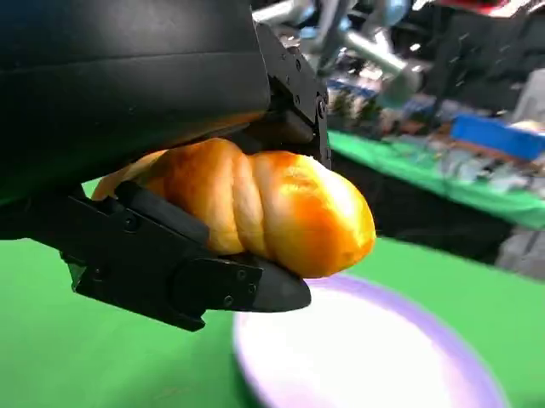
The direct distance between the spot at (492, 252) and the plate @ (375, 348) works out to 786 mm.
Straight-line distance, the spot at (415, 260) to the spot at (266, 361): 356 mm.
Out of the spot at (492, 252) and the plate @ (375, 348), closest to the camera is the plate @ (375, 348).
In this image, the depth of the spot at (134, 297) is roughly 83 mm.
